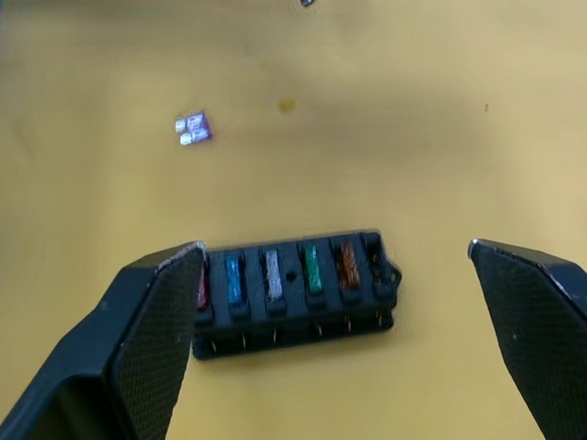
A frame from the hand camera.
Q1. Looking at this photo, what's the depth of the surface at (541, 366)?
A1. 7.4 centimetres

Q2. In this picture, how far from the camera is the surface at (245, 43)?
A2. 26.2 centimetres

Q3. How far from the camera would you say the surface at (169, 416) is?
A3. 7.8 centimetres

